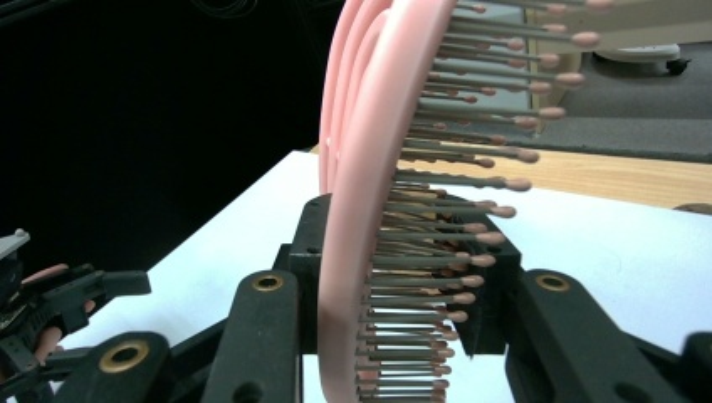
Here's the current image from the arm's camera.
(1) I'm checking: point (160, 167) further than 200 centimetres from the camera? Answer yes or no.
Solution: no
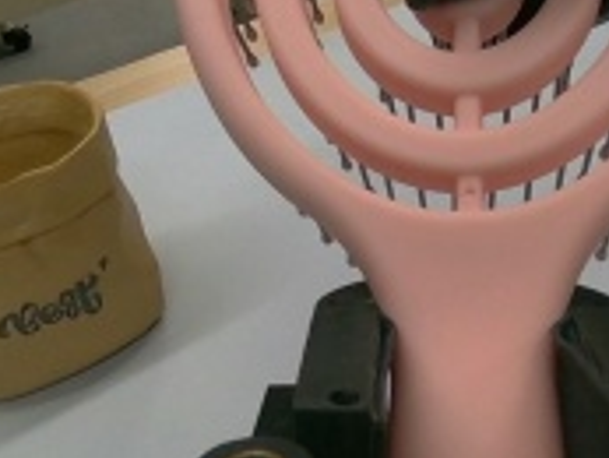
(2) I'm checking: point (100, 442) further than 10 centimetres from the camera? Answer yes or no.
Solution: yes
